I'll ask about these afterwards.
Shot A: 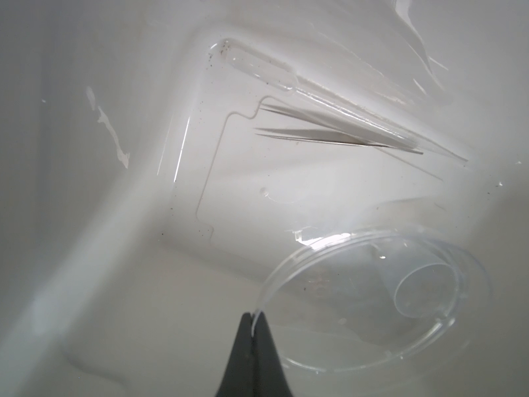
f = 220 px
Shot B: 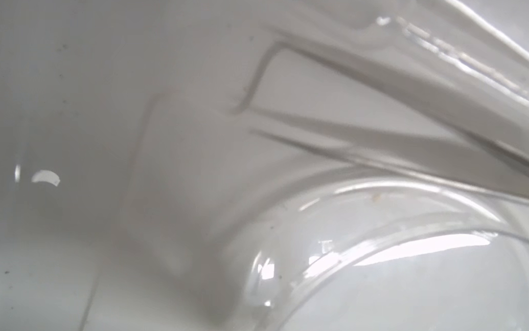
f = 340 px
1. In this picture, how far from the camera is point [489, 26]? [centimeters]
7.9
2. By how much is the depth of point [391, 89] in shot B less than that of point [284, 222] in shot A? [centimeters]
12.7
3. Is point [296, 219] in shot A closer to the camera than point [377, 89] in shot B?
no
